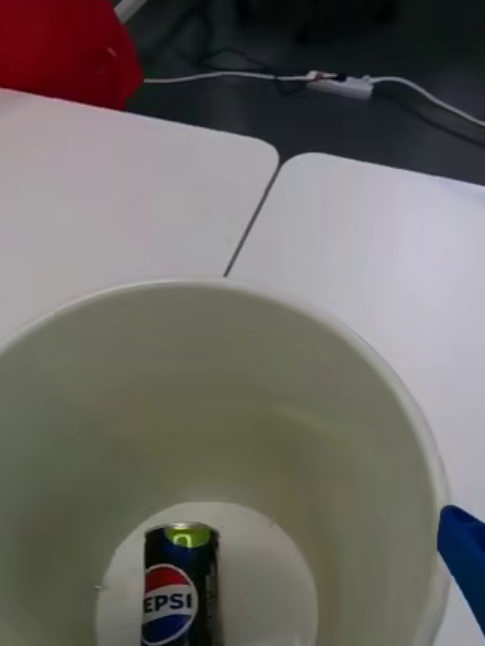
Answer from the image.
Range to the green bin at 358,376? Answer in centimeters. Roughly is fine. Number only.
25
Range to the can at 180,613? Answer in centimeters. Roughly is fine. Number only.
35
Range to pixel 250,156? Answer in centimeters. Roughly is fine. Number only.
69
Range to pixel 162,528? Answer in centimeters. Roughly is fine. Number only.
38
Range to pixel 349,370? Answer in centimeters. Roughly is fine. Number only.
26
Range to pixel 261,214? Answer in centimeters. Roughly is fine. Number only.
63
